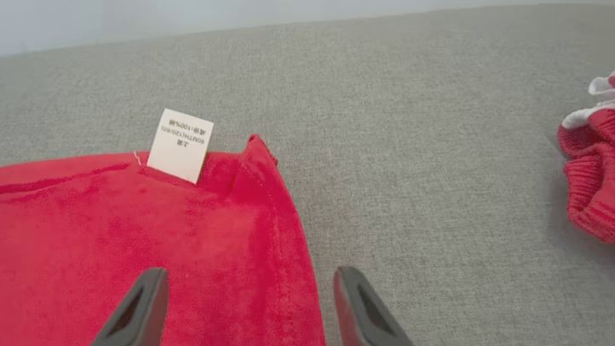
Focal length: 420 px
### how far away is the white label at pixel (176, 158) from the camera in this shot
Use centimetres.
20.0 centimetres.

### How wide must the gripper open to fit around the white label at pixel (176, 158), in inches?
1.0 inches.

